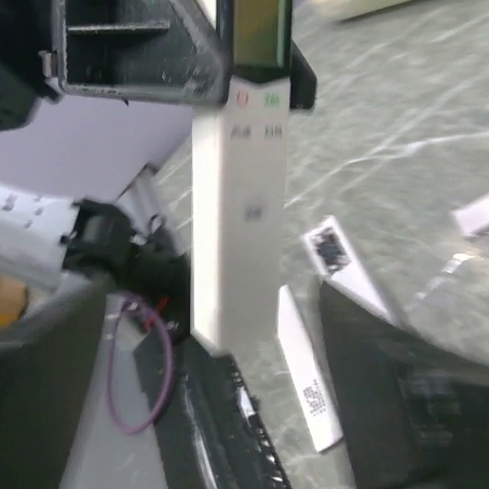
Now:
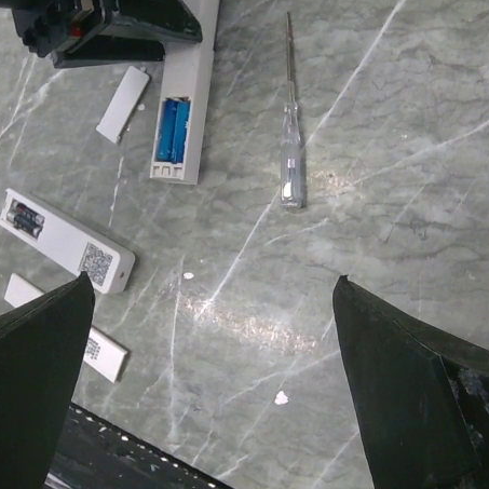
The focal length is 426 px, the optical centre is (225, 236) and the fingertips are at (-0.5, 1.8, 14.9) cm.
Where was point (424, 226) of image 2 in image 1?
out of view
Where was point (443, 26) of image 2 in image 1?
out of view
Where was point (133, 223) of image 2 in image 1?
[436, 326]
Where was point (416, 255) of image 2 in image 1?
out of view
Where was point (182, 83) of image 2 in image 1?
out of view
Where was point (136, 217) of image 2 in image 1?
[443, 324]
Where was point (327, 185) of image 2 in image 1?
out of view
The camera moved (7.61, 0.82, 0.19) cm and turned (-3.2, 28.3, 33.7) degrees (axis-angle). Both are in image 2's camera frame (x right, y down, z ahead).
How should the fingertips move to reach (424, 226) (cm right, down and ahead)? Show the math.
Same point in image 1: out of view, so can't triangulate
Estimated depth ≈ 24.5 cm
Right of the camera = (x − centre x) × depth ÷ focal length = (424 − 225) × 24.5 ÷ 426 = 11.4 cm
Down from the camera = (y − centre y) × depth ÷ focal length = (226 − 236) × 24.5 ÷ 426 = -0.6 cm
From the fingertips = (right, down, depth) − fingertips = (11.4, -0.6, 24.5) − (-0.5, 1.8, 14.9) = (11.9, -2.4, 9.6) cm
Would closing now pinch that exact spot? no
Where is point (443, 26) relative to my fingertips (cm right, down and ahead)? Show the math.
Same point in image 1: out of view, so can't triangulate
Estimated depth ≈ 24.6 cm
Right of the camera ≈ 12.7 cm
Down from the camera ≈ -12.3 cm
From the fingertips = (right, down, depth) − fingertips = (12.7, -12.3, 24.6) − (-0.5, 1.8, 14.9) = (13.2, -14.1, 9.7) cm
Would closing now pinch that exact spot? no
